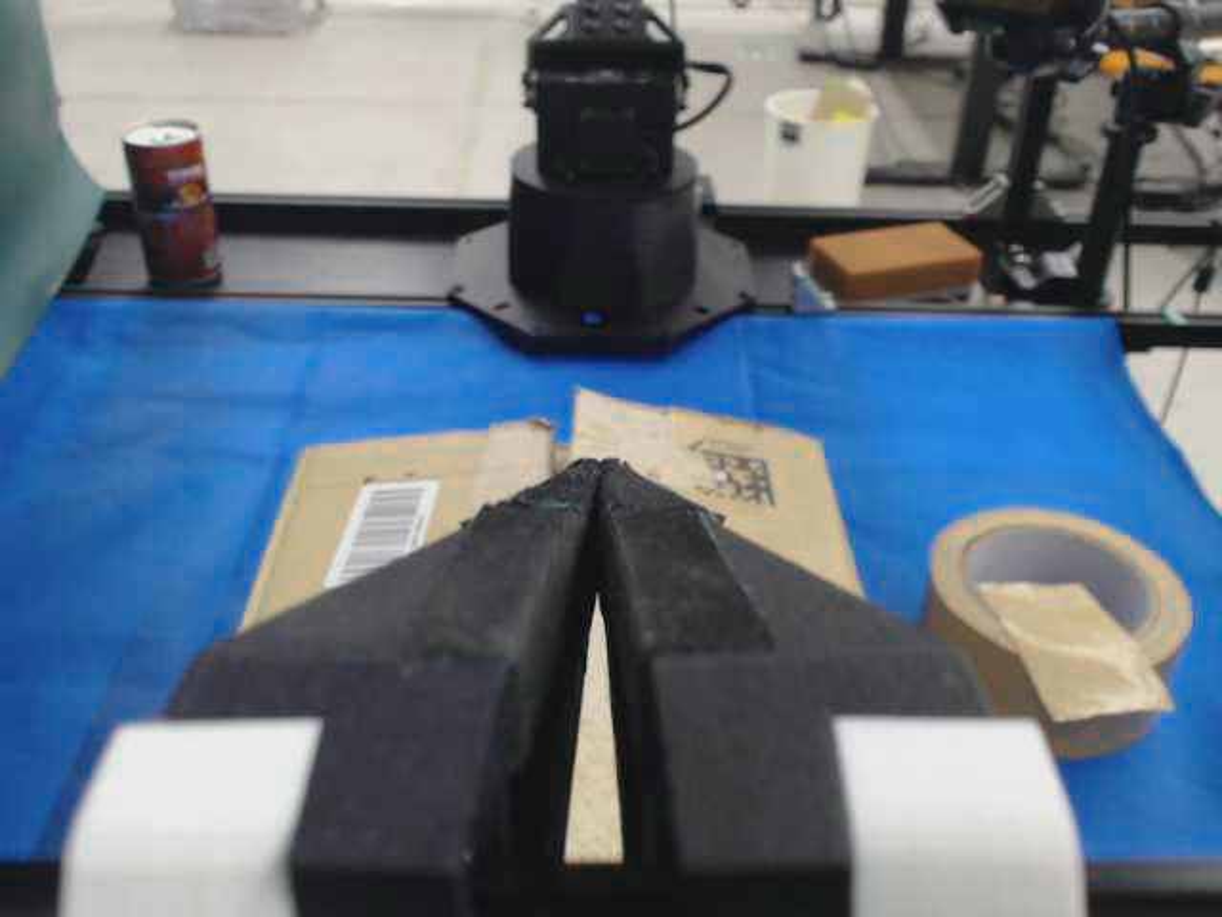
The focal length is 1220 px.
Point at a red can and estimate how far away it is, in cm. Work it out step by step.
Location: (170, 201)
Edges: (135, 213), (212, 200)
Apparent size = √((212 − 135)² + (213 − 200)²) = 78 px
Physical size ≈ 5.1 cm
Depth = focal length × physical size ÷ apparent size = 1220 × 5.1 ÷ 78 = 79.8 cm
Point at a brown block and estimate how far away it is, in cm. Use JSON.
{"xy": [892, 258], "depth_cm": 81.9}
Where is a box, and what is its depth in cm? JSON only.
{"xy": [382, 507], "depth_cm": 44.5}
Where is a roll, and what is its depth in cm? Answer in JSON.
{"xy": [1056, 608], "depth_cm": 49.5}
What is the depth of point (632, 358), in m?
0.737
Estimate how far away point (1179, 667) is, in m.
0.533
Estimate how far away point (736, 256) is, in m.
0.826
